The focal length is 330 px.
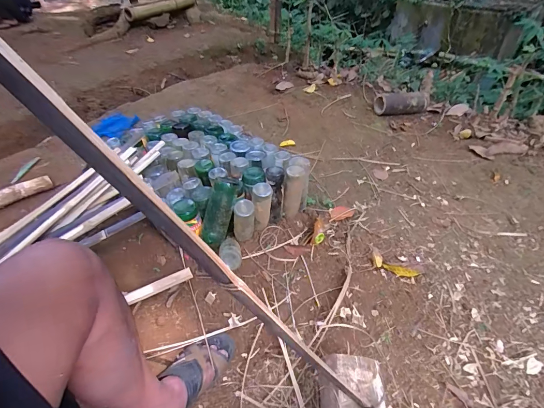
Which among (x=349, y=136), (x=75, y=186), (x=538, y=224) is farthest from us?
(x=349, y=136)

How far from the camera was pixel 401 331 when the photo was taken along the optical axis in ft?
2.72

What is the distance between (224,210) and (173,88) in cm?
143.9

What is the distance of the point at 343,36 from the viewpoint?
6.731 ft

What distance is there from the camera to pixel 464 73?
90.30 inches

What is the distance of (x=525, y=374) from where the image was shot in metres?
0.76

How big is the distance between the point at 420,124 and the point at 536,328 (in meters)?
1.10

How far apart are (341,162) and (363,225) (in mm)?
369

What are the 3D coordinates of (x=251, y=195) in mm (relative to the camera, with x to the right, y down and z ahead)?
(-59, -23, 953)

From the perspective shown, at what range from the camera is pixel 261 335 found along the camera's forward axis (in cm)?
82.3

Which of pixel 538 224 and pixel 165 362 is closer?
pixel 165 362

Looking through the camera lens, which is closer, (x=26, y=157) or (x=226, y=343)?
(x=226, y=343)

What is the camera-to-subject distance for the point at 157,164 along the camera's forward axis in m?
1.07

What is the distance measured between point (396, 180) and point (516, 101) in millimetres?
1680

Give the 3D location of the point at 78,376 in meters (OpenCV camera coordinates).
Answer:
(-0.289, 0.258, 0.481)

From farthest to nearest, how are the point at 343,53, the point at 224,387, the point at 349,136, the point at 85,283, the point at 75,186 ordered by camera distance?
the point at 343,53
the point at 349,136
the point at 75,186
the point at 224,387
the point at 85,283

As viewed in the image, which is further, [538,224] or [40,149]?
[40,149]

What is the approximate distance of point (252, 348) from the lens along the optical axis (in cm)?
80.2

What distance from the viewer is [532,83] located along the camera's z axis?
2.21 meters

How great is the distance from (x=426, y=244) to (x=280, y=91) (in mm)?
1346

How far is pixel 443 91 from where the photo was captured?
87.43 inches

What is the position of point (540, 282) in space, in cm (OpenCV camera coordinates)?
(75.4, 22.2, 94.5)

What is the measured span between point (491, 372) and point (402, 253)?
35.4 cm
